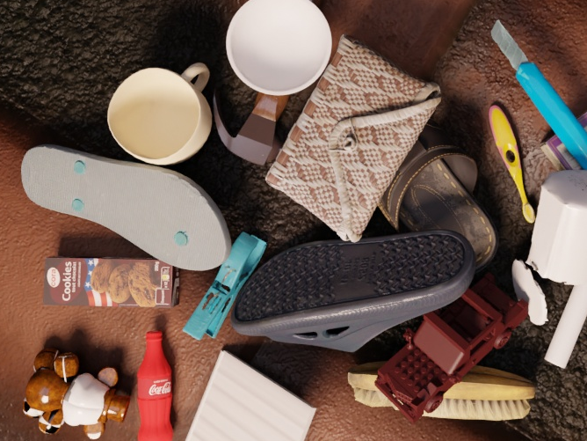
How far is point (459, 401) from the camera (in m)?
0.825
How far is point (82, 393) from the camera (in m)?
0.834
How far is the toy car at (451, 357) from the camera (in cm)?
81.2
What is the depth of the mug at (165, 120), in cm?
86.6
